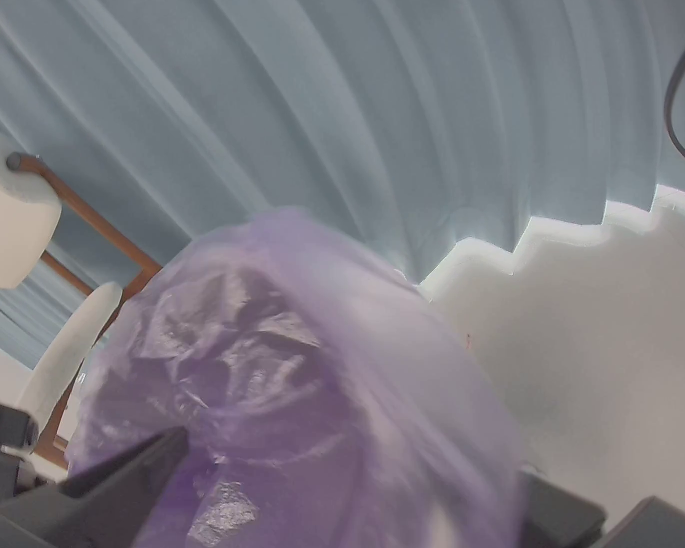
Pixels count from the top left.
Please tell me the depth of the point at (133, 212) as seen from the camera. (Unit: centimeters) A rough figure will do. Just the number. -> 50
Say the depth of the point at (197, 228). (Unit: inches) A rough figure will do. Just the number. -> 21
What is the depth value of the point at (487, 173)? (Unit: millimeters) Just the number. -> 477
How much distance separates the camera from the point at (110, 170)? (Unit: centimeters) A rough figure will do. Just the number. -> 43
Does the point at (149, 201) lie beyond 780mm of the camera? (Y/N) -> N
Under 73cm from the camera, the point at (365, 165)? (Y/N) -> Y
